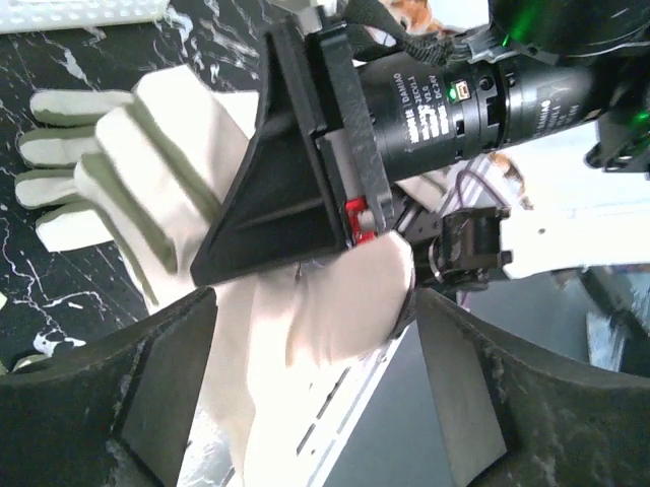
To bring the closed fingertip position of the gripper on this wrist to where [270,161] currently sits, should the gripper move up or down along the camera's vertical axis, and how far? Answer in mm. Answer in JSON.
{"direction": "up", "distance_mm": 56}

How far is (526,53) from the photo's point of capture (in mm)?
145

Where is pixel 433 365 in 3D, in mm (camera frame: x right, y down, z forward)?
(38, 39, 130)

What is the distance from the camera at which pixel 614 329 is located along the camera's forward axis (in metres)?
0.827

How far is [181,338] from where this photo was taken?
0.375 feet

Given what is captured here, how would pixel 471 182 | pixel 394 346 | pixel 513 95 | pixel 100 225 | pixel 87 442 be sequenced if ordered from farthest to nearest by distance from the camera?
pixel 471 182 > pixel 394 346 > pixel 100 225 > pixel 513 95 > pixel 87 442

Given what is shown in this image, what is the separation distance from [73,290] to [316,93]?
0.278 meters

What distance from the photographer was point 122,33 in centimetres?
38.9

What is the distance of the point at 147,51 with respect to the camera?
1.312 ft

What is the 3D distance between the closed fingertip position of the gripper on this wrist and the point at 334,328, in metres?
0.024

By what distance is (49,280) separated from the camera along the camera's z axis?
0.317 meters

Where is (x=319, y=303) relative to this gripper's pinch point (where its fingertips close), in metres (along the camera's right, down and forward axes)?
(0.002, 0.006, 0.024)

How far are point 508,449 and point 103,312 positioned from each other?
13.24 inches

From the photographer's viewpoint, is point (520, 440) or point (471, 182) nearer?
point (520, 440)

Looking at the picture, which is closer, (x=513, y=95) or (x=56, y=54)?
(x=513, y=95)

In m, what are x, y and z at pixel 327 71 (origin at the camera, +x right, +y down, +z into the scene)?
(0.004, -0.068, 0.152)

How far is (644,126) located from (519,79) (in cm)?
5.1

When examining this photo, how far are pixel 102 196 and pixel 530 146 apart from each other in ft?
2.168

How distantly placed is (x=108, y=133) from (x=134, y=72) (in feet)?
0.785

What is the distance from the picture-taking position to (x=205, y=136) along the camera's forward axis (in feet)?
0.630

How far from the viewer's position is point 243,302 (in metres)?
0.187

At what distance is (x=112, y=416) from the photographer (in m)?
0.077

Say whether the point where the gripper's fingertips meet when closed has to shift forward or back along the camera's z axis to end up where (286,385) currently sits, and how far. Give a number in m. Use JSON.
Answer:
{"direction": "forward", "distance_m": 0.031}

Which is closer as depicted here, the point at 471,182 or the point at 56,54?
the point at 56,54

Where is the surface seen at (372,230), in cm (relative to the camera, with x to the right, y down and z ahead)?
(2.2, -0.7, 16.2)

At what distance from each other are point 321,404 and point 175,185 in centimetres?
31.6

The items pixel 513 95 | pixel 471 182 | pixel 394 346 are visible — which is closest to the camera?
pixel 513 95
